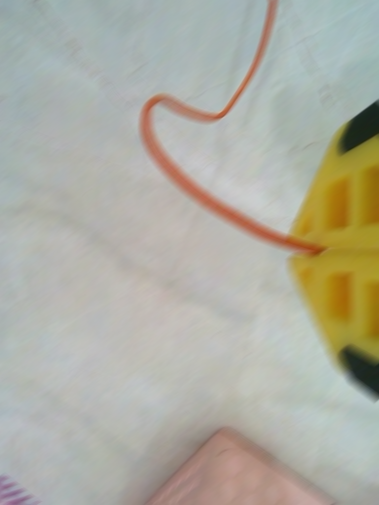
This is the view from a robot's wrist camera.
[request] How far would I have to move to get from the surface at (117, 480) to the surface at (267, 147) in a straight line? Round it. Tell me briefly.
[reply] They're about 31cm apart.
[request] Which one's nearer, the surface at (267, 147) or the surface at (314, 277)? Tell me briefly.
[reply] I'd say the surface at (314, 277).
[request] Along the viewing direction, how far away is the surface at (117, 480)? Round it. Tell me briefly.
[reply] Depth: 28cm.
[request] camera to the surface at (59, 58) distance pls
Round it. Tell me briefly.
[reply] It's about 16cm away.
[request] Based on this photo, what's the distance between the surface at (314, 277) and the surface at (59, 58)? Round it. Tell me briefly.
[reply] ~17cm
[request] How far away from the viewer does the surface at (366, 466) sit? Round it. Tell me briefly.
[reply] Roughly 19cm.
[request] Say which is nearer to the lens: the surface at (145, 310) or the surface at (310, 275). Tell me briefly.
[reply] The surface at (310, 275) sits closer.
